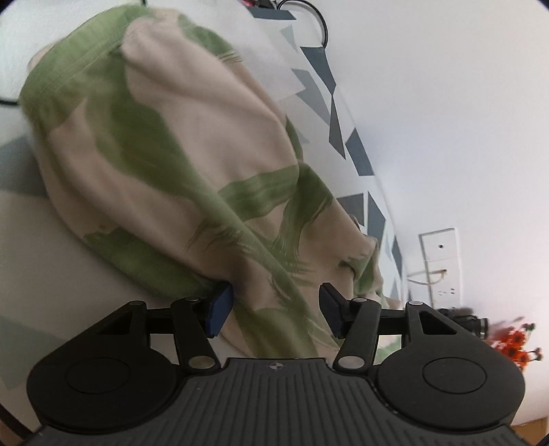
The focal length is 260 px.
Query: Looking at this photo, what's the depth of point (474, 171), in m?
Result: About 0.412 m.
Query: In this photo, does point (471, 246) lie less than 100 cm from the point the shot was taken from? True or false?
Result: True.
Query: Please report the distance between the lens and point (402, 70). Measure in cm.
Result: About 37.8 cm.
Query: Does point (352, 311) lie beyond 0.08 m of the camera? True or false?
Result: True.
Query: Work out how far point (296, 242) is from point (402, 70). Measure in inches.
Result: About 16.4 in.
